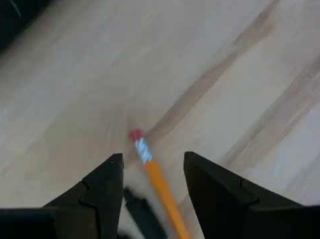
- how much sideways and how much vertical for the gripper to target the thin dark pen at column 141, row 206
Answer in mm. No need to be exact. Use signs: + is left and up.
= 5, -40
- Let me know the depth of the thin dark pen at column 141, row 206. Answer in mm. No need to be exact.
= 135
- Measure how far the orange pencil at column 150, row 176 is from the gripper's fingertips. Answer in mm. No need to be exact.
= 29
